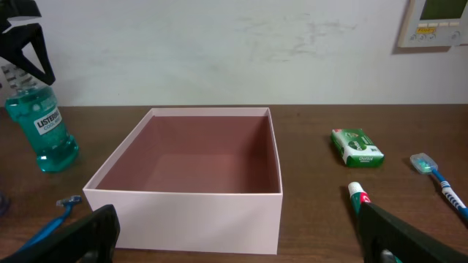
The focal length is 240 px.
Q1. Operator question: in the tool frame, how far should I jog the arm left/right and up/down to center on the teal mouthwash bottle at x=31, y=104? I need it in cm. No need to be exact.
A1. 30 cm to the left / 4 cm down.

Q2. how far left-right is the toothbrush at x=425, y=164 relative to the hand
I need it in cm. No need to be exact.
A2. 30 cm to the right.

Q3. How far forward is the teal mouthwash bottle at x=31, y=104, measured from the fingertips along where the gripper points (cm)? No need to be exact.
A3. ~27 cm.

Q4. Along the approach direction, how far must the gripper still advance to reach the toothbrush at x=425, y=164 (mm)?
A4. ~241 mm.

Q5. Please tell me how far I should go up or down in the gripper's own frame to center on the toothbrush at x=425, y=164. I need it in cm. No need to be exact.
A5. 13 cm down.

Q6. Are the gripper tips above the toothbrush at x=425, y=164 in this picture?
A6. No.

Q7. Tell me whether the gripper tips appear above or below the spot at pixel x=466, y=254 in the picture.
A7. Above.

